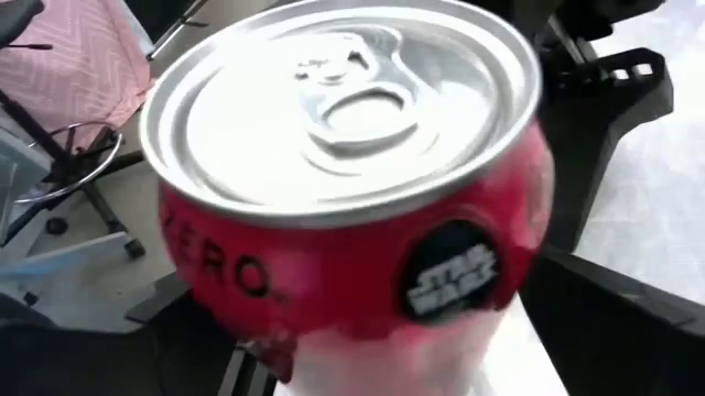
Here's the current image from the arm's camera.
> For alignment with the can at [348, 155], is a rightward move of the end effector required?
no
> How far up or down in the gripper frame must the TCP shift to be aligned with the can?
up 1.6 in
